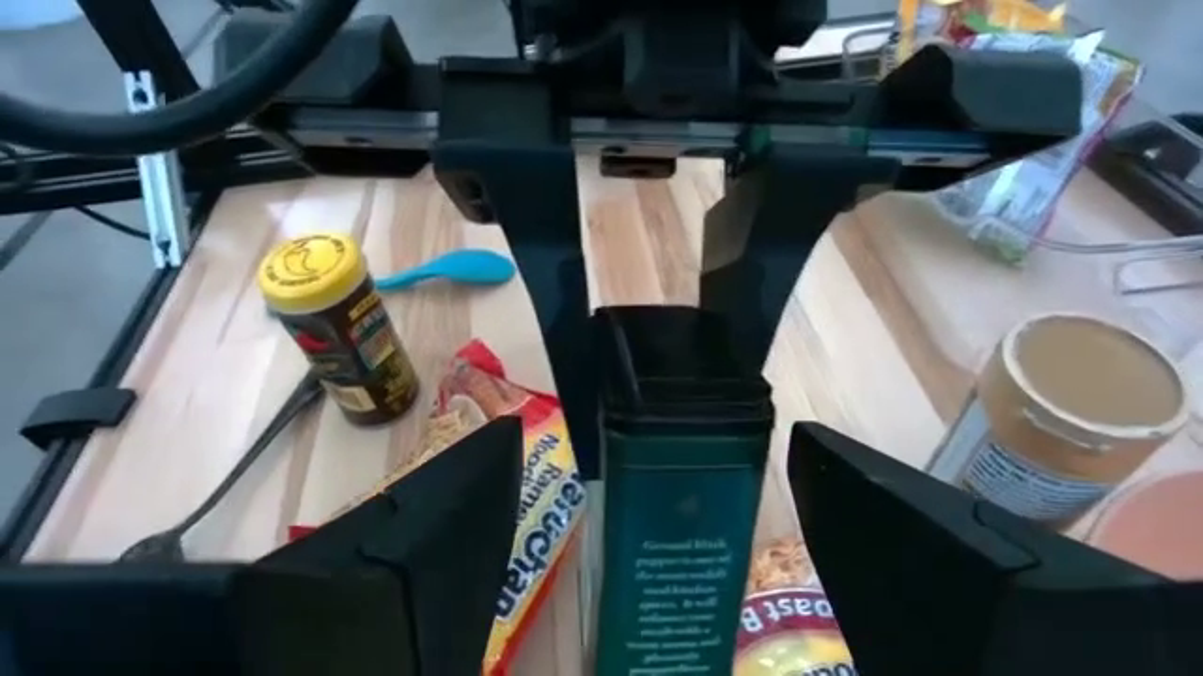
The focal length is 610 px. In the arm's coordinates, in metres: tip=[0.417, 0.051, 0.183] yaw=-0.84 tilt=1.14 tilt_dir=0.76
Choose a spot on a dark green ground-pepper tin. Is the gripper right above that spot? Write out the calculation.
Dark green ground-pepper tin: pixel (679, 547)
Going straight down, the gripper lands at: (661, 443)
Offset right in the picture ≈ 0.002 m
Offset up in the picture ≈ -0.013 m
Picture right, in the arm's axes = (cos(yaw), sin(yaw)) = (cos(-0.84), sin(-0.84)) = (0.667, -0.745)
Picture up, in the arm's axes = (-sin(yaw), cos(yaw)) = (0.745, 0.667)
Move = offset right * picture right + offset up * picture up = 0.002 * (0.667, -0.745) + (-0.013) * (0.745, 0.667) = (-0.008, -0.010) m
Goal = tip + move = (0.417, 0.051) + (-0.008, -0.010) = (0.409, 0.041) m
Distance to move = sqrt((-0.008)^2 + (-0.010)^2) = 0.013 m
Lined up (within 0.02 m)? 0.013 < 0.02, so yes
